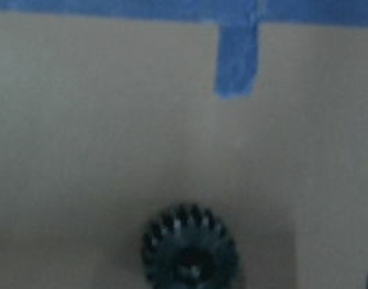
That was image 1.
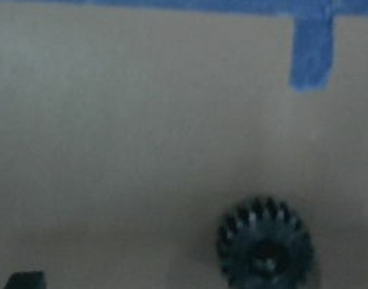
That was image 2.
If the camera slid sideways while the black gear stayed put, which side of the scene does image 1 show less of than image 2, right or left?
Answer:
left
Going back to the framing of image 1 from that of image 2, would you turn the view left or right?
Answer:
right
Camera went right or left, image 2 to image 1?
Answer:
right
